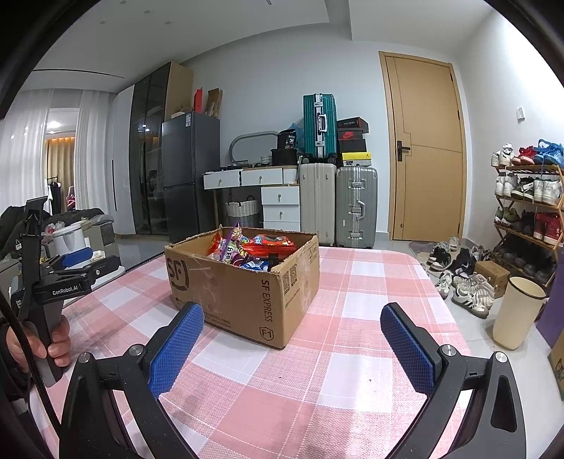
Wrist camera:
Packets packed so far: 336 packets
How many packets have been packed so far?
336 packets
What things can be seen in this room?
There is a table with a checked cloth, an open box of colourful packets, suitcases, a dark fridge, a white desk with drawers, a door, a shoe rack, a bin and a second hand-held gripper.
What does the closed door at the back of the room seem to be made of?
The door seems to be made of light brown wood.
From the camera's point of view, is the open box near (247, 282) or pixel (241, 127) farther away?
Pixel (241, 127).
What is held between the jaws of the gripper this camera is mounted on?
Nothing, the jaws are empty.
